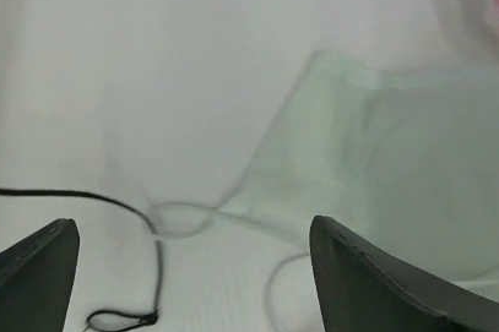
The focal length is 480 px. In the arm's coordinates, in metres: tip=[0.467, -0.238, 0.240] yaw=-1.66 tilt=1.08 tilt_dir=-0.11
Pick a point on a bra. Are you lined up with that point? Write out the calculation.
Bra: at (416, 180)
Going straight down, the gripper lands at: (188, 254)
Gap right in the picture ≈ 0.176 m
Gap up in the picture ≈ 0.054 m
Picture right, in the arm's axes = (cos(yaw), sin(yaw)) = (cos(-1.66), sin(-1.66)) = (-0.089, -0.996)
Picture up, in the arm's axes = (-sin(yaw), cos(yaw)) = (0.996, -0.089)
Move = gap right × picture right + gap up × picture up = 0.176 × (-0.089, -0.996) + 0.054 × (0.996, -0.089) = (0.038, -0.180) m
Target = tip + move = (0.467, -0.238) + (0.038, -0.180) = (0.505, -0.418) m
Length of the move = √(0.038² + (-0.180)²) = 0.184 m
Lined up (within 0.02 m)? 0.184 ≥ 0.02, so no
